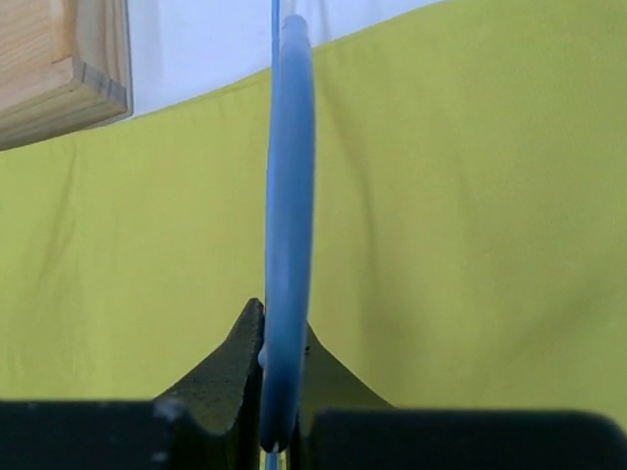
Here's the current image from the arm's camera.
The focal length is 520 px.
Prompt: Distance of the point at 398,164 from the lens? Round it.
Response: 24 centimetres.

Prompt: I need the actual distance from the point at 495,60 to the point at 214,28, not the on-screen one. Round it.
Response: 18 centimetres.

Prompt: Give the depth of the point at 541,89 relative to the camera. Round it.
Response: 22 centimetres.

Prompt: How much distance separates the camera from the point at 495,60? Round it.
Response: 23 centimetres.

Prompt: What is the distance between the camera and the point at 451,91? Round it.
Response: 24 centimetres.

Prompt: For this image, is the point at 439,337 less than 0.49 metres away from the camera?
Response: Yep.

